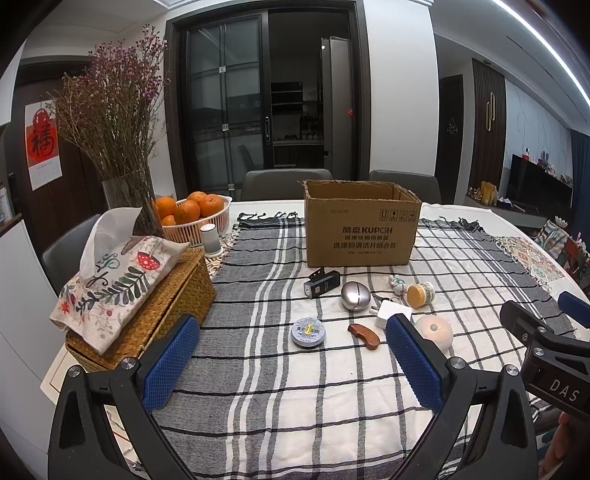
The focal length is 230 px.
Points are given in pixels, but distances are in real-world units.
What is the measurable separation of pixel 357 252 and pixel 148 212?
1.509 feet

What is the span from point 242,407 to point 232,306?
0.623 ft

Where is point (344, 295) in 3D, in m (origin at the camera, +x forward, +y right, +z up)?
(0.368, 0.086, -0.075)

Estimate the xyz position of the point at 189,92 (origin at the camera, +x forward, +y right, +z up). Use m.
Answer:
(1.367, -0.834, 1.288)

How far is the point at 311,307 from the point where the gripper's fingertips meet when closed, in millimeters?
259

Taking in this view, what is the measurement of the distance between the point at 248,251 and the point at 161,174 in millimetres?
1599

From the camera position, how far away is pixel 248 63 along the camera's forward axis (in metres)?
1.260

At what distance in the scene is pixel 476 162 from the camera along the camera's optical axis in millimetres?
2038

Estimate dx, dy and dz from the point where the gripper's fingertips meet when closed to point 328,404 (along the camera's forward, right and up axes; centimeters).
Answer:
(9.7, 4.3, -15.2)

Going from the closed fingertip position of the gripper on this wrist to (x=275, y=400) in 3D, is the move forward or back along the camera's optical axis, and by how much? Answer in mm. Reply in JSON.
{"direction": "forward", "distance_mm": 105}

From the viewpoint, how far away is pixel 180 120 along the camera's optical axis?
1.470m

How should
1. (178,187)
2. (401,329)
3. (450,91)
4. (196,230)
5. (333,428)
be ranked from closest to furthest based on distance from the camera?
(401,329)
(333,428)
(196,230)
(178,187)
(450,91)

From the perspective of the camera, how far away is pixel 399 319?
100mm

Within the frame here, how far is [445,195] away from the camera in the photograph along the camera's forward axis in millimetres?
2876

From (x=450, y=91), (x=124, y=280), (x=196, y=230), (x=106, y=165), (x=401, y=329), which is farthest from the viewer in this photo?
(x=450, y=91)

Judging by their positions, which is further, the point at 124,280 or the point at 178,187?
the point at 178,187

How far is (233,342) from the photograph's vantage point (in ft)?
1.040

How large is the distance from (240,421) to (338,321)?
0.701 feet

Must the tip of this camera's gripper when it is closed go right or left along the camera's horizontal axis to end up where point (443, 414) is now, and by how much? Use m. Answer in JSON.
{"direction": "right", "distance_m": 0.044}

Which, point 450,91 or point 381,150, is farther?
point 450,91

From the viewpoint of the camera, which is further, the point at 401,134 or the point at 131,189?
the point at 401,134

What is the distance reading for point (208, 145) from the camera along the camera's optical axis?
5.316 ft

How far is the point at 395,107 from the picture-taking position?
1.303m

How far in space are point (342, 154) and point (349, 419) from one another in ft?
6.097

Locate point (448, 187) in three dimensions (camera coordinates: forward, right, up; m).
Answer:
(2.757, 2.381, 0.969)

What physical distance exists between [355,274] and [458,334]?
0.795 ft

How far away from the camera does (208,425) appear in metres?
0.199
